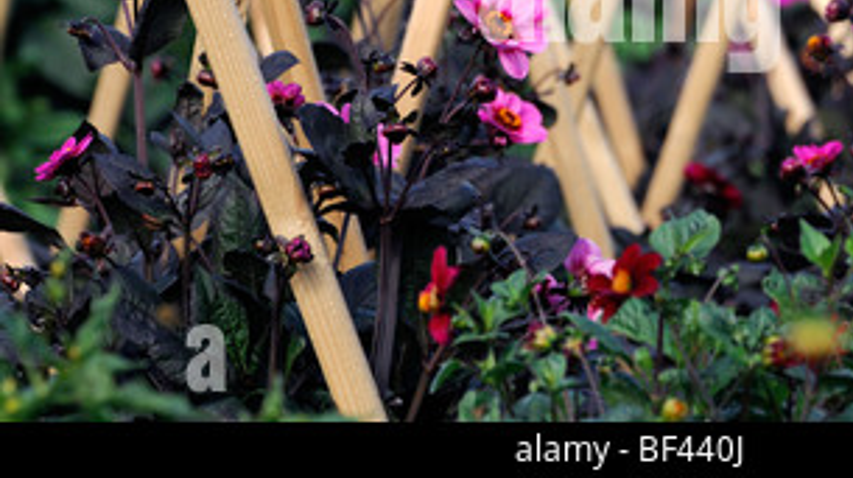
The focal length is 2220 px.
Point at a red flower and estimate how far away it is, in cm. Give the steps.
Location: (437, 294)
Opposite edges: (437, 342), (440, 247)
Apparent size = √((440 − 437)² + (342 − 247)²) = 95 px
Actual size ≈ 6.9 cm
Depth = focal length × actual size ÷ apparent size = 2220 × 6.9 ÷ 95 = 161.2 cm
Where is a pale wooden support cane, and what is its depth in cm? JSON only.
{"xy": [230, 51], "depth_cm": 166.9}
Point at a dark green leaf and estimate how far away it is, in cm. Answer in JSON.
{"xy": [158, 20], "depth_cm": 175.5}
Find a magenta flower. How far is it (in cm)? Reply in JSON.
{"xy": [507, 20], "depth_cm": 182.0}
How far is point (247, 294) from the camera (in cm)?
169.9
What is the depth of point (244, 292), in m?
1.697
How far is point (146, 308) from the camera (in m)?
1.681
